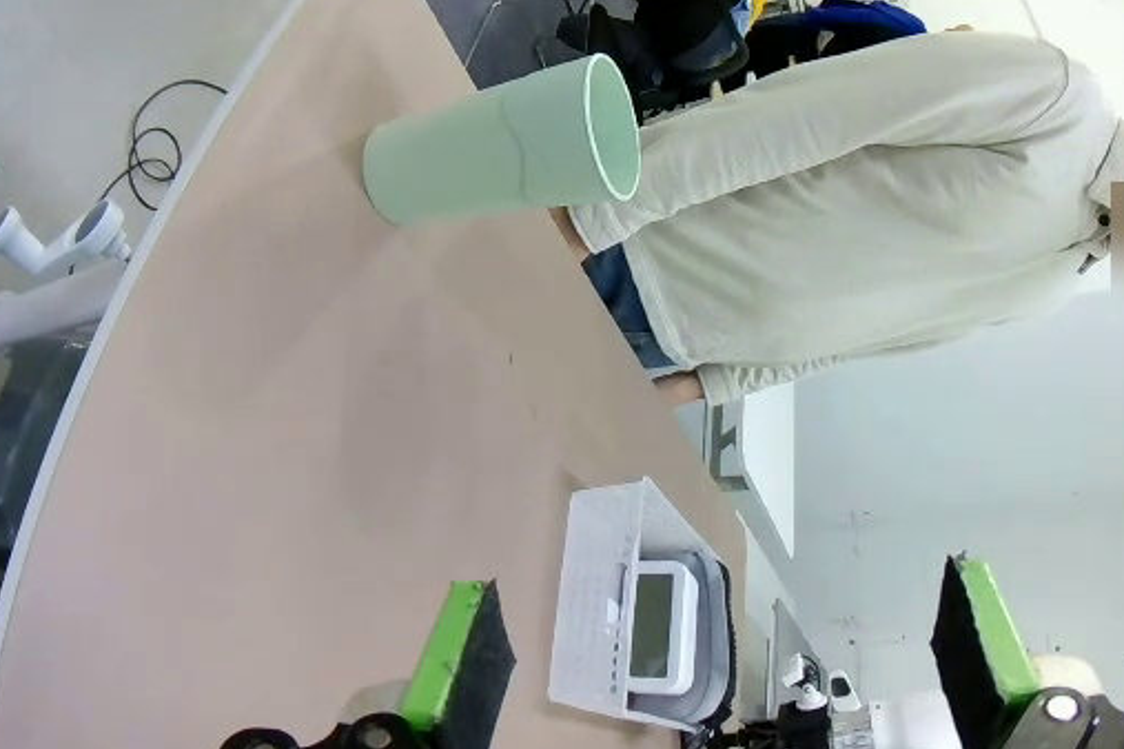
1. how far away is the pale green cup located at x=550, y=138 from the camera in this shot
42.3 cm
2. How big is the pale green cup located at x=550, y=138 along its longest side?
17.1 cm
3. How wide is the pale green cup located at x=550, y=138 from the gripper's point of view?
7.0 cm
